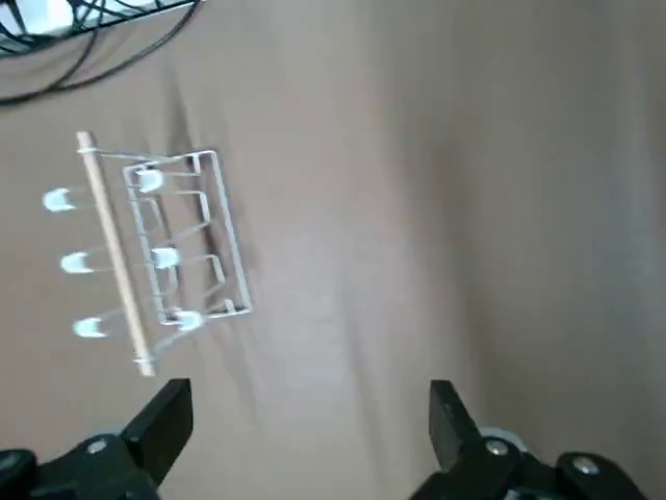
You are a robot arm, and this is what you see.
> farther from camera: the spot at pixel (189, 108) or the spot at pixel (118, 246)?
spot at pixel (189, 108)
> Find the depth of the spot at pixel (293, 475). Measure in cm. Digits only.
61.8
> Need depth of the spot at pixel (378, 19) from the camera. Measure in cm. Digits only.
50.8
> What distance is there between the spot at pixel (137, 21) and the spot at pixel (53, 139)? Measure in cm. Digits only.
20.5
